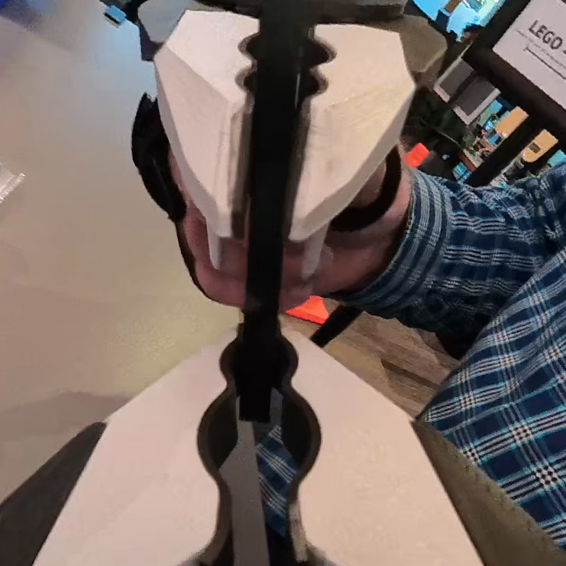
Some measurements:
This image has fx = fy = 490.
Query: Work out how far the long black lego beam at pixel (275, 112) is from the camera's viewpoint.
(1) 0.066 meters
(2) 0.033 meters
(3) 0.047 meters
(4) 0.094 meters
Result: 4
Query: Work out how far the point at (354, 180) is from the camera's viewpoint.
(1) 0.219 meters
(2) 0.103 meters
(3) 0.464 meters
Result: 2
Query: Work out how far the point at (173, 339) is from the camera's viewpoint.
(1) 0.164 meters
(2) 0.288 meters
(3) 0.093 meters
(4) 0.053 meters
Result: 2
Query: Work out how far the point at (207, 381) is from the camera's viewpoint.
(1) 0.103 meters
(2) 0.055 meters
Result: 1
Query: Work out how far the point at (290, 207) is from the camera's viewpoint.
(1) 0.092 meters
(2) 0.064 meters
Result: 1
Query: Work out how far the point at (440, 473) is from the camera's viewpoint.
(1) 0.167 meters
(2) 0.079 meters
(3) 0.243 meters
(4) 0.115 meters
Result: 2
